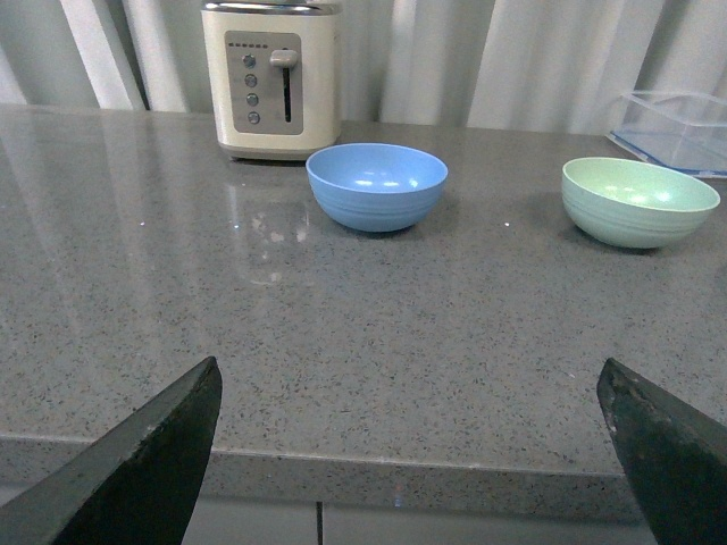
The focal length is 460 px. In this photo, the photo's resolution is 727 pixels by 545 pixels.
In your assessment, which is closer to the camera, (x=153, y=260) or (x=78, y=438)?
(x=78, y=438)

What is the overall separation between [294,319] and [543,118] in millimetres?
671

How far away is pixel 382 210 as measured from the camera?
1.270 ft

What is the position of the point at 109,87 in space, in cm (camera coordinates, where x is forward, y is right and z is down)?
(77.7, -44.0, -33.1)

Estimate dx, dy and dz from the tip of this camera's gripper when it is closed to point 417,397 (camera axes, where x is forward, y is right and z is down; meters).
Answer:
(0.157, 0.022, 0.046)

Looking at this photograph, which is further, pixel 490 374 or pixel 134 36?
pixel 134 36

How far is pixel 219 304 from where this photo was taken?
0.326 metres

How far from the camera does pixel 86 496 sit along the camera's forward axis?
0.061 meters

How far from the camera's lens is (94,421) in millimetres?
237

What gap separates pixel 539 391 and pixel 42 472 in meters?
0.278

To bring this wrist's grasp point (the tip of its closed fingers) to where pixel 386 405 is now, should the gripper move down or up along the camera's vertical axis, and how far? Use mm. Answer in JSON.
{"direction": "down", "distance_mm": 49}

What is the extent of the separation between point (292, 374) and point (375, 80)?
2.131ft

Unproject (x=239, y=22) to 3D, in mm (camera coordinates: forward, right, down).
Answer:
(480, -133, -275)

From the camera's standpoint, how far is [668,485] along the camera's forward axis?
80 mm

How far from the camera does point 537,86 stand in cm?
76.3

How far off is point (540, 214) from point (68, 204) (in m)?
0.493

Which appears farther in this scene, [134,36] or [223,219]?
[134,36]

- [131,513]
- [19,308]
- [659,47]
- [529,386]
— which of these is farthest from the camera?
[659,47]

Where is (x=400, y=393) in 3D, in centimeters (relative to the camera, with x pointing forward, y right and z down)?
(26.1, 2.1, 6.6)

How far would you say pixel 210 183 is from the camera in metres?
0.523

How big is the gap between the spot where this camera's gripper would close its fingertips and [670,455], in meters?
0.051

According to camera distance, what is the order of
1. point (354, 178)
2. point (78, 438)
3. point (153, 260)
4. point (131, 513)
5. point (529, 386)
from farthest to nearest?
point (354, 178)
point (153, 260)
point (529, 386)
point (78, 438)
point (131, 513)

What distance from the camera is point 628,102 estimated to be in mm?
733

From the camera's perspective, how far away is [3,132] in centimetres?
66.5

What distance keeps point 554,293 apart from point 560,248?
0.266 ft

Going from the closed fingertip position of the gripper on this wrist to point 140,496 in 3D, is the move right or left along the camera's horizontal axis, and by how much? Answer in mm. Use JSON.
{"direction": "left", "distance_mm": 44}

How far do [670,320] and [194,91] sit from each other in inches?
30.70
